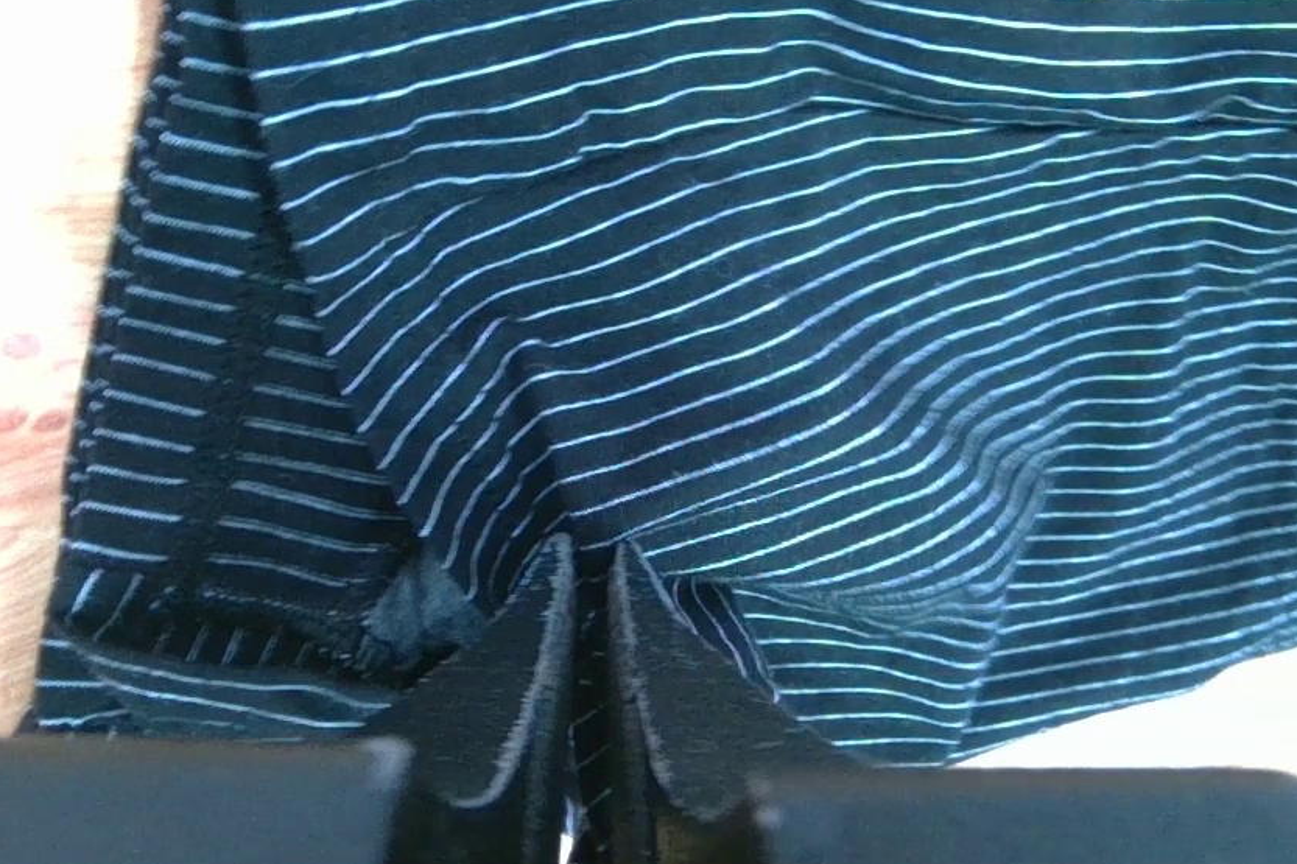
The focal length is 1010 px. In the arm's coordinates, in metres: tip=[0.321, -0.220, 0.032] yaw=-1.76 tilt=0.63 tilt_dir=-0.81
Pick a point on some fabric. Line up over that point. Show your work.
Fabric: pixel (875, 234)
Spot straight below the gripper: (558, 526)
Error right in the image: about 0.053 m
Error up in the image: about 0.044 m
Image right, in the arm's axes = (cos(yaw), sin(yaw)) = (cos(-1.76), sin(-1.76)) = (-0.188, -0.982)
Image up, in the arm's axes = (-sin(yaw), cos(yaw)) = (0.982, -0.188)
Move = error right * image right + error up * image up = 0.053 * (-0.188, -0.982) + 0.044 * (0.982, -0.188) = (0.033, -0.060) m
New position = tip + move = (0.321, -0.220) + (0.033, -0.060) = (0.354, -0.280) m
Length of the move = sqrt(0.033^2 + (-0.060)^2) = 0.068 m
Lined up to begin with (within 0.02 m)? 0.068 >= 0.02, so no
